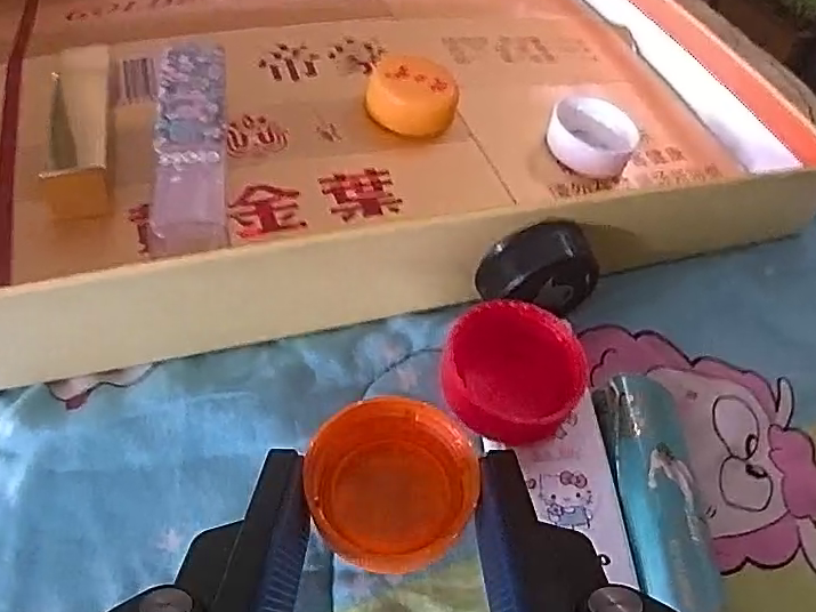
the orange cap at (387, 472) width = 3 centimeters
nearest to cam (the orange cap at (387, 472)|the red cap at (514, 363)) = the orange cap
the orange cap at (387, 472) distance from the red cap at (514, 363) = 4 centimeters
